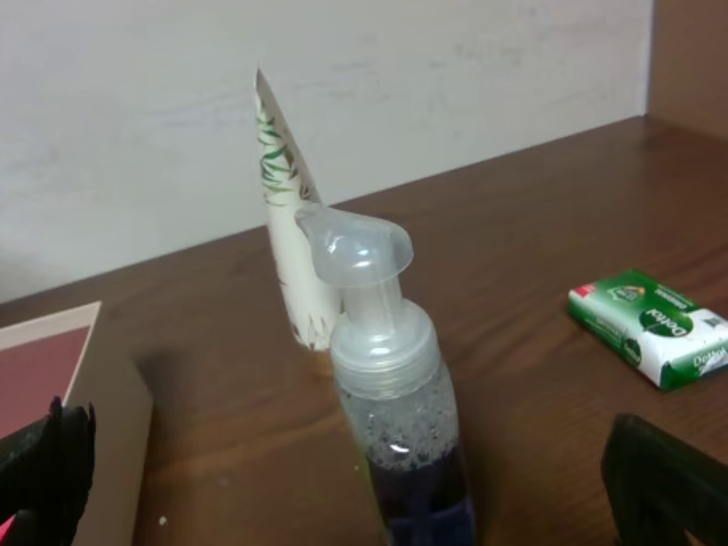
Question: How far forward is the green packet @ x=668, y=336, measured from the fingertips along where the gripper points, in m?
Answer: 0.182 m

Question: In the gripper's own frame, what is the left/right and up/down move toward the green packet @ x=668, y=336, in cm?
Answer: right by 18.5 cm, down by 9.1 cm

